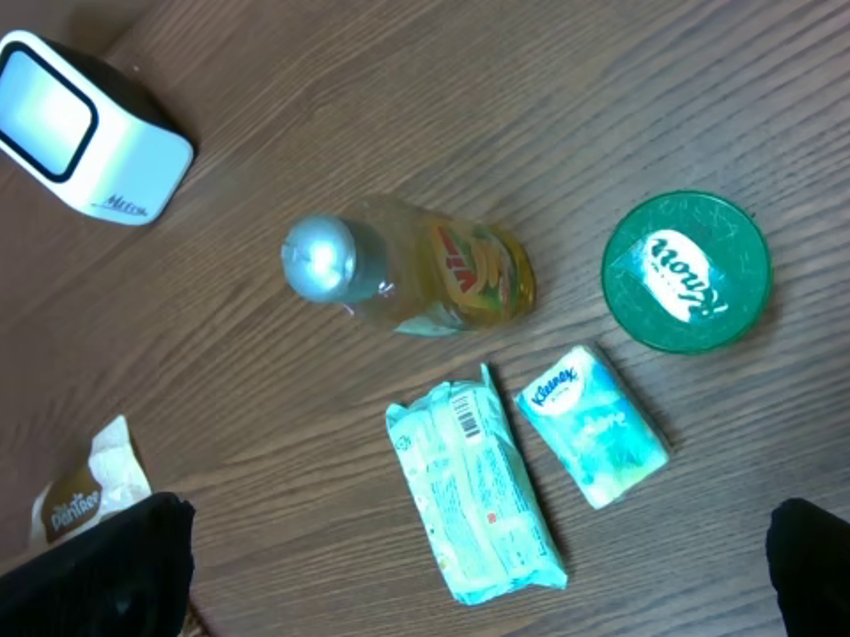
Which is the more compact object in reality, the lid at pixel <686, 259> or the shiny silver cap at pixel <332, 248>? shiny silver cap
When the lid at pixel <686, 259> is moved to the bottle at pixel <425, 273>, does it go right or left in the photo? left
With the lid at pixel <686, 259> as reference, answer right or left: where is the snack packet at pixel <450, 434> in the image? left
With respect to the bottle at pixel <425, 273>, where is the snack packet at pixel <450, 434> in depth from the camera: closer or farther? farther
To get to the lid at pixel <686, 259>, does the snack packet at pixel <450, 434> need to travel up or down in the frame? up
